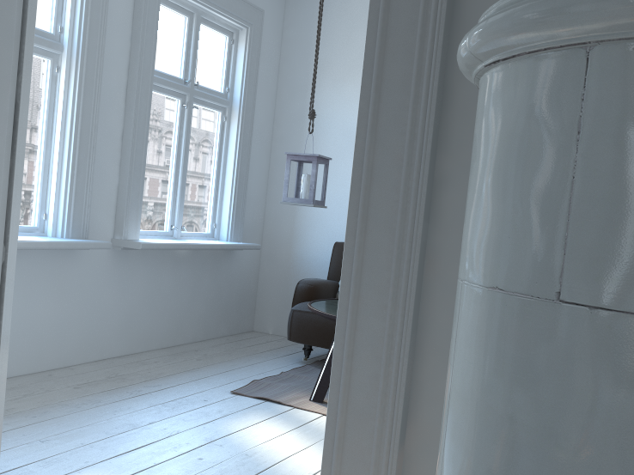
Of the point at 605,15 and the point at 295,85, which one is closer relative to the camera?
the point at 605,15

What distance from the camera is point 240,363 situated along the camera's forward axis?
4.97m

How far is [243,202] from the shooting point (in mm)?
5877

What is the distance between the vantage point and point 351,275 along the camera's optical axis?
1.64 metres

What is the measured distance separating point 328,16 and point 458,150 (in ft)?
15.7

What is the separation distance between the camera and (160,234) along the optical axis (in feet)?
16.9

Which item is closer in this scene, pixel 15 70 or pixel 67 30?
pixel 15 70

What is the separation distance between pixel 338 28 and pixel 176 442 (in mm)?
3891

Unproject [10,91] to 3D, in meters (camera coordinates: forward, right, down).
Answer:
(2.43, -0.98, -0.47)

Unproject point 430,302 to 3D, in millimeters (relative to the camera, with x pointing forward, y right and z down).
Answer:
(1616, 242, 139)

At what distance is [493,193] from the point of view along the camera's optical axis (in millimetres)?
1056

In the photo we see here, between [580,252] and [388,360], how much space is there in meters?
0.74

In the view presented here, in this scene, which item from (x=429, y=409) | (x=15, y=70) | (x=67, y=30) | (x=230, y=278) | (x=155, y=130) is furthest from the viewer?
(x=230, y=278)

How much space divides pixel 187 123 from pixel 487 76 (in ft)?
14.2

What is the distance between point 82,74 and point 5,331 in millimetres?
2102

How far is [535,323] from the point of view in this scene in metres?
0.96

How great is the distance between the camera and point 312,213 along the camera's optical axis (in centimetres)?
614

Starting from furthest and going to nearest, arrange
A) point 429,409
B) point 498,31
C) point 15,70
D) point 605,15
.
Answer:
point 15,70, point 429,409, point 498,31, point 605,15

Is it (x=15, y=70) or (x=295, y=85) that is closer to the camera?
(x=15, y=70)

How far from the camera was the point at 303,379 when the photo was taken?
15.2 ft

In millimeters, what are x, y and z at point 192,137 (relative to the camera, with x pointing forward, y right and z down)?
(5434, -884, -709)

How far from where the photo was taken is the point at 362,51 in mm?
5981

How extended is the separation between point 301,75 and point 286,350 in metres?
2.23
